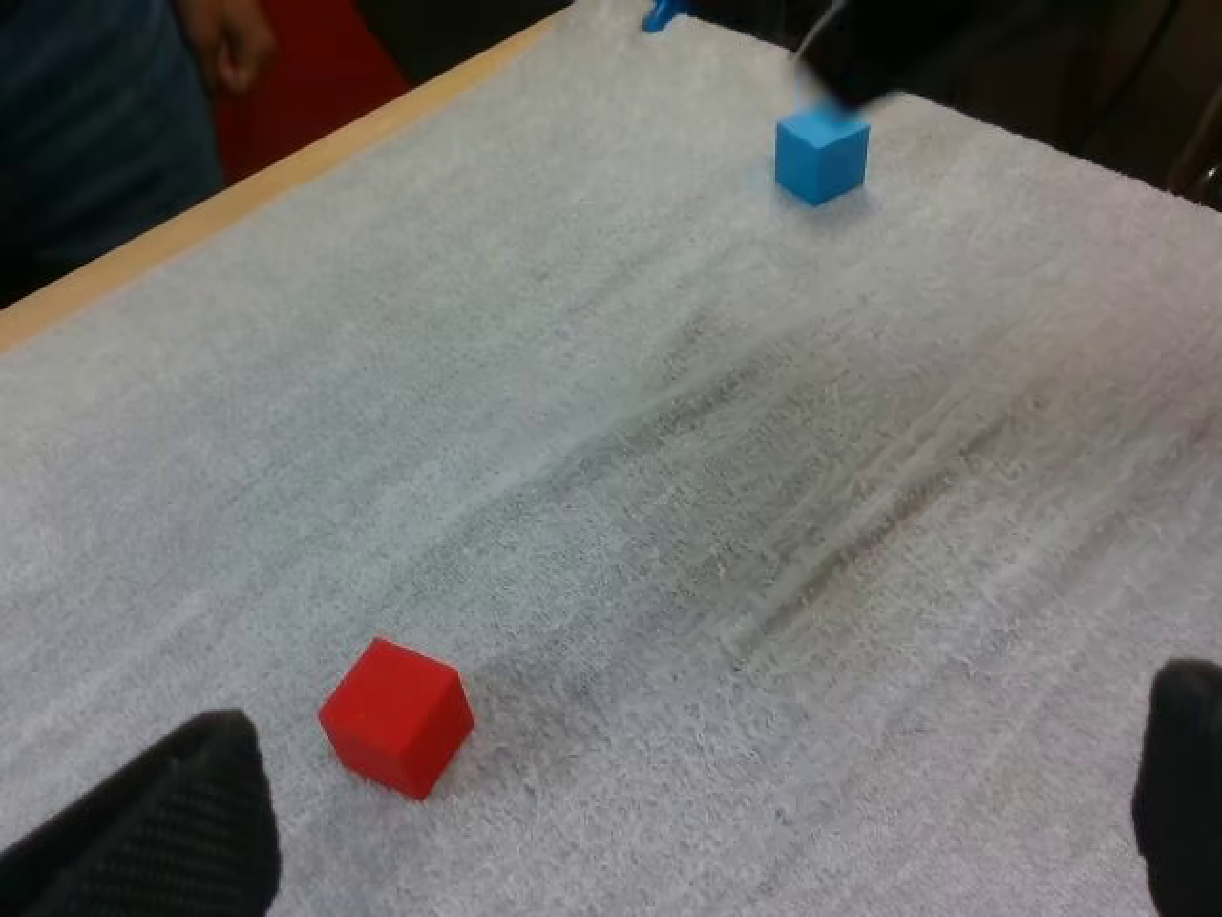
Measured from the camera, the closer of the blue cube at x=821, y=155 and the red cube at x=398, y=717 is the red cube.
